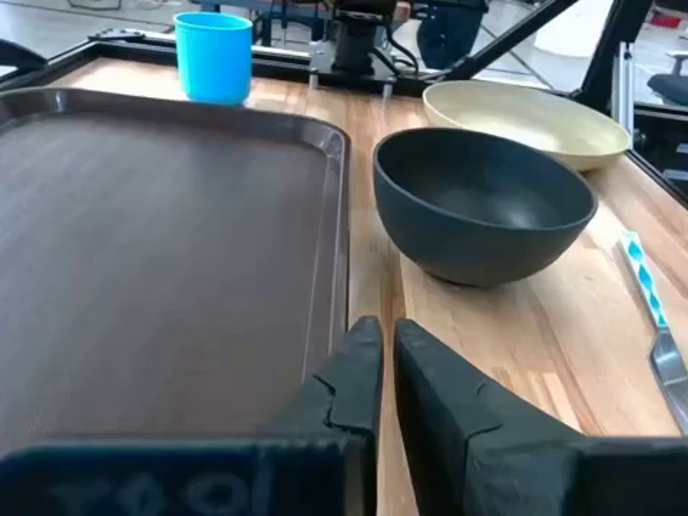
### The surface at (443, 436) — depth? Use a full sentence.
As far as I can tell, the surface at (443, 436) is 6.5 cm from the camera.

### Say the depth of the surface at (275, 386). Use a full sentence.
The range from the camera to the surface at (275, 386) is 23.9 cm.

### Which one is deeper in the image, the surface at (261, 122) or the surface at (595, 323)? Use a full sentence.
Depth comparison of the surface at (595, 323) and the surface at (261, 122): the farther is the surface at (261, 122).

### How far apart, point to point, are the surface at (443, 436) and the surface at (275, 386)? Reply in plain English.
Straight-line distance, the surface at (443, 436) to the surface at (275, 386): 18.5 cm.

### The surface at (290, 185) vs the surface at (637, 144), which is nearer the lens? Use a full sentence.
For the surface at (290, 185) versus the surface at (637, 144), closer to the camera is the surface at (290, 185).

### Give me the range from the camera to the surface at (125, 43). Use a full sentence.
In this image, the depth of the surface at (125, 43) is roughly 67.1 cm.

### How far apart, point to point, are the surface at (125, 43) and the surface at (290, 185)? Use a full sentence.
Going straight from the surface at (125, 43) to the surface at (290, 185) covers 44.1 cm.

